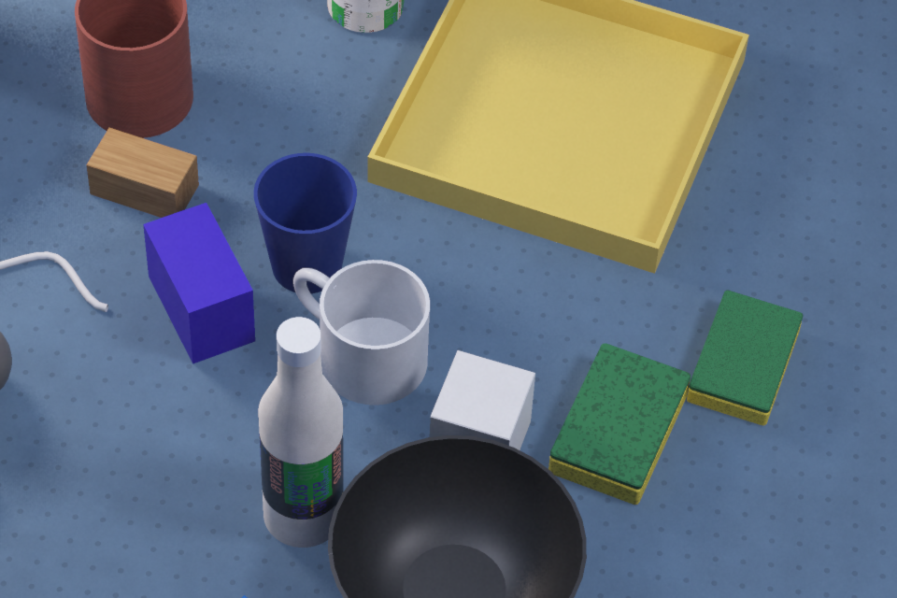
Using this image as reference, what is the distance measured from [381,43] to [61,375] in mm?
428

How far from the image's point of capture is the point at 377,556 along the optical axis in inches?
76.04

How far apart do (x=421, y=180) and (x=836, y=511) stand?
43.3 centimetres

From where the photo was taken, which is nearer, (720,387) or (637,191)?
(720,387)

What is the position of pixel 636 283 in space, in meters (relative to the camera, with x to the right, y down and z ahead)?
(0.151, -0.012, 2.107)

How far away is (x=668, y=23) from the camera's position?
2.25 meters

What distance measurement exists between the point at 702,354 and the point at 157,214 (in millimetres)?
457

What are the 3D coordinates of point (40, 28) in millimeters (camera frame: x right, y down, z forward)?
(-350, -232, 2249)

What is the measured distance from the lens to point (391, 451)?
1.92 meters

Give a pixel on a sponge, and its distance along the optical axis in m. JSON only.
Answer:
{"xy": [619, 423], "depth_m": 1.992}

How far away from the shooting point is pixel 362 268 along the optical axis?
202.0cm

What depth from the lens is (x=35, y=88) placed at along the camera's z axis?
7.248ft

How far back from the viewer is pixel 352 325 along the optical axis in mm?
2069

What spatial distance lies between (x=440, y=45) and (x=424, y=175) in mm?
165

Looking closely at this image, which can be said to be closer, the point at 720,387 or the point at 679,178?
the point at 720,387

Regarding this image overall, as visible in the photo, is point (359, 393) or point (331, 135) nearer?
point (359, 393)

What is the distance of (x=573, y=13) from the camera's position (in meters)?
2.27

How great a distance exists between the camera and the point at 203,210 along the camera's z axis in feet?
6.73

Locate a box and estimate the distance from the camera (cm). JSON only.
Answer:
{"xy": [484, 401], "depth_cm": 195.3}
